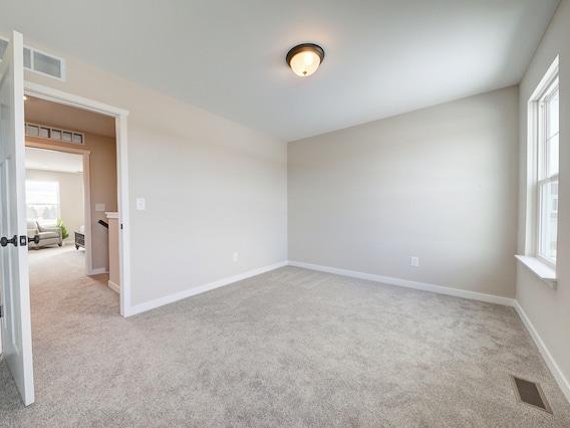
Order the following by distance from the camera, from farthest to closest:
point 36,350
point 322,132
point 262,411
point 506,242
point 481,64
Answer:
point 322,132 → point 506,242 → point 481,64 → point 36,350 → point 262,411

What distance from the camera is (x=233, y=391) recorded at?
1441mm

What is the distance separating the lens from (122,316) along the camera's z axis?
2348mm

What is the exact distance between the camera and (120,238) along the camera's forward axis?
2354 mm

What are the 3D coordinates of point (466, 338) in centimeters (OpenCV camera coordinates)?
(149, 103, 212)

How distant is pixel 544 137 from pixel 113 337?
4.14 metres

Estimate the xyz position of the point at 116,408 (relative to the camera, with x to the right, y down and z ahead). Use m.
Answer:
(-0.92, 1.06, 1.29)

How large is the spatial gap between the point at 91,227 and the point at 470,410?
502 cm

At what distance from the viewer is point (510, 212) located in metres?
2.78

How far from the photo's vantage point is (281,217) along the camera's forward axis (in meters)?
4.52

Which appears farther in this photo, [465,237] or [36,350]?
[465,237]

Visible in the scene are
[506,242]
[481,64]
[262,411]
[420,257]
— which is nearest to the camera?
[262,411]

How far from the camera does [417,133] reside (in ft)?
10.8

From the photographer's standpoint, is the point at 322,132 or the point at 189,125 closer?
the point at 189,125

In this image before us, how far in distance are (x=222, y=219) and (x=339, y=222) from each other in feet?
6.13

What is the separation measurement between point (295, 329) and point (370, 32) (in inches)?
96.0

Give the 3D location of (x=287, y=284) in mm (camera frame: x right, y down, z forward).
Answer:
(19, 996, 3454)

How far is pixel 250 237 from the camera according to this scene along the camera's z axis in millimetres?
3858

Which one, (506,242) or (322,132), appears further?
(322,132)

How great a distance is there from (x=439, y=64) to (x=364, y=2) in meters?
1.12

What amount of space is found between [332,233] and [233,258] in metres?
1.66

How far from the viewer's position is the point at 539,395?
4.95ft

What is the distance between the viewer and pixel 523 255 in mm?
2508
